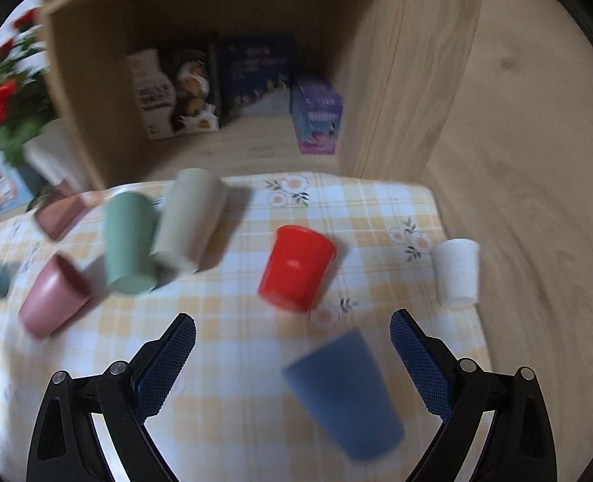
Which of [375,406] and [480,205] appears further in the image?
[480,205]

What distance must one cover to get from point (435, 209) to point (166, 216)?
0.366 meters

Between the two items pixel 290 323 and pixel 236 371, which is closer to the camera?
pixel 236 371

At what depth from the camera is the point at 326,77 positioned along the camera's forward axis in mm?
434

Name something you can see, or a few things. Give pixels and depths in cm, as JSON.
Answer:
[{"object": "blue cup", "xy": [343, 394], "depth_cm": 14.3}]

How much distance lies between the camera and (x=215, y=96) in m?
0.420

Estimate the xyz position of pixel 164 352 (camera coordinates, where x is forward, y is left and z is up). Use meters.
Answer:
(0.075, 0.049, -0.042)

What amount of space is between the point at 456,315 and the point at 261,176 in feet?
1.087

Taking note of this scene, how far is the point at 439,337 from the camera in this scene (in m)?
0.229

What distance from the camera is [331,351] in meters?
0.153

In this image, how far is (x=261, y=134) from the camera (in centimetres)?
47.9

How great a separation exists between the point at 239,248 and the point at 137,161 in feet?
1.131

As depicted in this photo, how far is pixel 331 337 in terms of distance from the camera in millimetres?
227

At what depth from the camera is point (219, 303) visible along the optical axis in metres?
0.238

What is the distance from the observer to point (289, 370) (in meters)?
0.153

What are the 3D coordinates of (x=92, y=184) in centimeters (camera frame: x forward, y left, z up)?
(30.1, 34.5, 10.0)

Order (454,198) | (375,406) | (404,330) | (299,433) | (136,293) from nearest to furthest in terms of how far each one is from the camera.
(404,330) < (375,406) < (299,433) < (136,293) < (454,198)

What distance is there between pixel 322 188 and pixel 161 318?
26.8 centimetres
